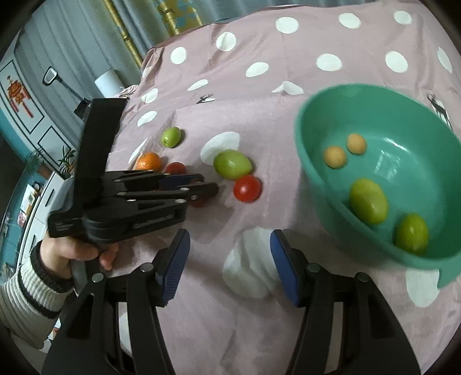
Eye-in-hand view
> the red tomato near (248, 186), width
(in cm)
2.8 cm
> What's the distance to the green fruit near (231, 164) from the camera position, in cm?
19.6 cm
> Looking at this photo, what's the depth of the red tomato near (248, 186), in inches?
7.0 in
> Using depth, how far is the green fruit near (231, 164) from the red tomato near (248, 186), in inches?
1.4 in
